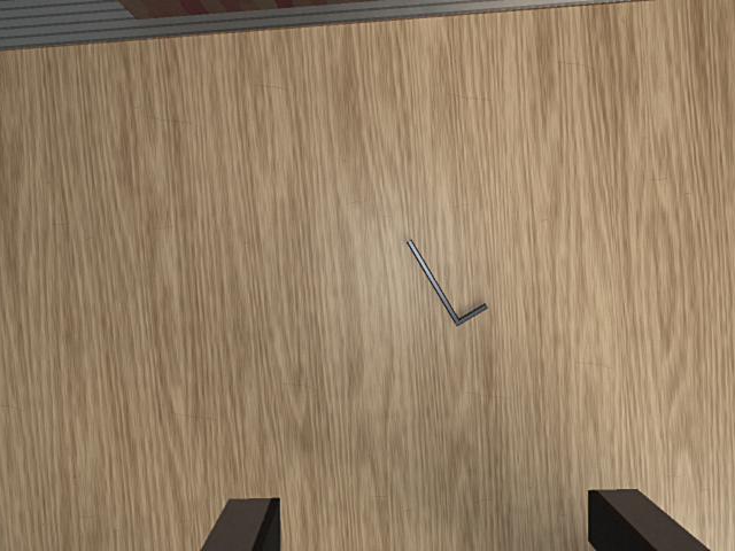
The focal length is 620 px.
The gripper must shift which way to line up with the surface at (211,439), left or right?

Left

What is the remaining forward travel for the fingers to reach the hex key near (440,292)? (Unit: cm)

Roughly 24.6 cm

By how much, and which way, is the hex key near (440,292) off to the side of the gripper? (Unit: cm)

Right by 3.2 cm

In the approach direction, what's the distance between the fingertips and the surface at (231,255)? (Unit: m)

Roughly 0.255 m

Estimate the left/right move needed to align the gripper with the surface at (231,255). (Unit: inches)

Left by 4.0 in

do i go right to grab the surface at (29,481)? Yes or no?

No

